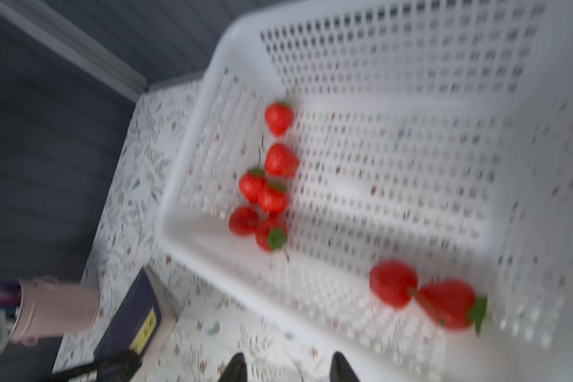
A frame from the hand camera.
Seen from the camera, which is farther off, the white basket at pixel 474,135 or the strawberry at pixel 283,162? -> The strawberry
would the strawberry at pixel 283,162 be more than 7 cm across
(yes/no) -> No
